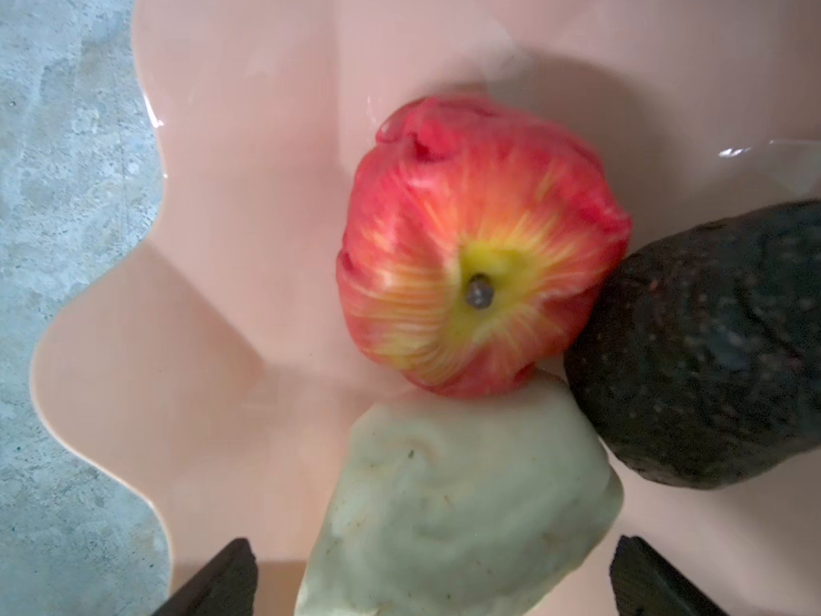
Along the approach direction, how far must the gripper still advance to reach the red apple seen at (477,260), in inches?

0.6 in

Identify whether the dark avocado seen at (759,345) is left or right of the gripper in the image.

right

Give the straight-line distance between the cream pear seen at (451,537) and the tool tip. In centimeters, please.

1.5 cm

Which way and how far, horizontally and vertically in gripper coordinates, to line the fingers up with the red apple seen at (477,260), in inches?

right: 0.4 in, up: 2.5 in

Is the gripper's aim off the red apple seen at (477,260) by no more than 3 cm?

no

